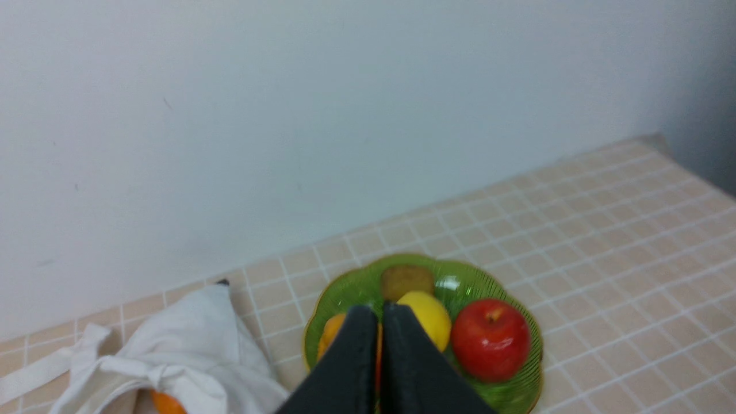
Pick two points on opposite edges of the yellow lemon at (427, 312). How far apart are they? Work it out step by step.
Actual span ~ 6.3 cm
Edges: (409, 292), (449, 337)
Span in pixels = sqrt((449 - 409)**2 + (337 - 292)**2) = 60 px
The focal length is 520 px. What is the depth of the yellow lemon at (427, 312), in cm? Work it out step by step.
Distance = focal length * actual span / span in pixels = 520 * 6.3 / 60 = 54.6 cm
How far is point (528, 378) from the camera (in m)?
0.523
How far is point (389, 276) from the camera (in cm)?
60.8
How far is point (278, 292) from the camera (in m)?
0.635
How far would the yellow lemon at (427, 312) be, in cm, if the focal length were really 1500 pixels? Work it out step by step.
Distance = focal length * actual span / span in pixels = 1500 * 6.3 / 60 = 157.5 cm
